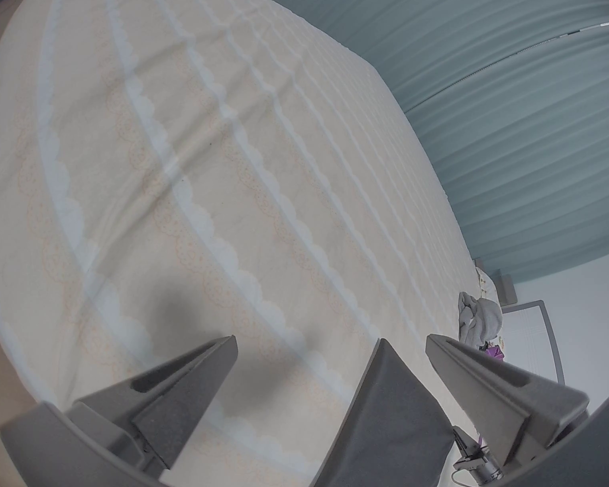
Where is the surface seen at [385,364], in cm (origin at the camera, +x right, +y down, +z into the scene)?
(8.7, 13.7, 20.1)

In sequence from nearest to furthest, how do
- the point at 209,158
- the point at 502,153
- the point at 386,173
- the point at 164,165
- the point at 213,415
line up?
the point at 213,415, the point at 164,165, the point at 209,158, the point at 386,173, the point at 502,153

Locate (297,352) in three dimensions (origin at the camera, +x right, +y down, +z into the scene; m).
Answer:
(-0.007, 0.085, 0.153)

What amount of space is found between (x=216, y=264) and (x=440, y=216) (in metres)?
0.801

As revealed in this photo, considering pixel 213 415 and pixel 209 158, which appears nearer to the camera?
pixel 213 415

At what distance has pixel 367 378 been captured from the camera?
187mm

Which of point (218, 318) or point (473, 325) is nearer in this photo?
point (218, 318)

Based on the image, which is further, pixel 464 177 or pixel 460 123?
pixel 464 177

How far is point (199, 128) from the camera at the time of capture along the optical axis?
0.151 m

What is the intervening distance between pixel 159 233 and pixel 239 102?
157mm

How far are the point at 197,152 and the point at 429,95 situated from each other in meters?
1.585

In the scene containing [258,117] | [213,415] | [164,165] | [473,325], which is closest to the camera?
[213,415]

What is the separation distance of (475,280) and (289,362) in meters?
1.321

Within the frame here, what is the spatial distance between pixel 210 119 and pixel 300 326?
19.3 centimetres

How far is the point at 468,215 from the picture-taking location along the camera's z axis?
127.6 centimetres

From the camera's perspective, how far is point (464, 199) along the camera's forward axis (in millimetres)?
1249

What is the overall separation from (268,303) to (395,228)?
0.275 meters

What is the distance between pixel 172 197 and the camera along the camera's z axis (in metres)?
0.127

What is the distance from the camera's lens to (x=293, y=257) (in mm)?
181

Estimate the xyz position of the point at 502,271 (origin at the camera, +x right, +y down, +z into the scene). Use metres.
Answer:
(1.693, 0.254, 1.287)

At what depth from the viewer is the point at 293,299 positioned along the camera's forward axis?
167 mm

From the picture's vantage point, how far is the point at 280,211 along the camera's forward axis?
0.186m

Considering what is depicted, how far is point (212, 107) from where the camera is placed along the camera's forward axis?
16.4cm
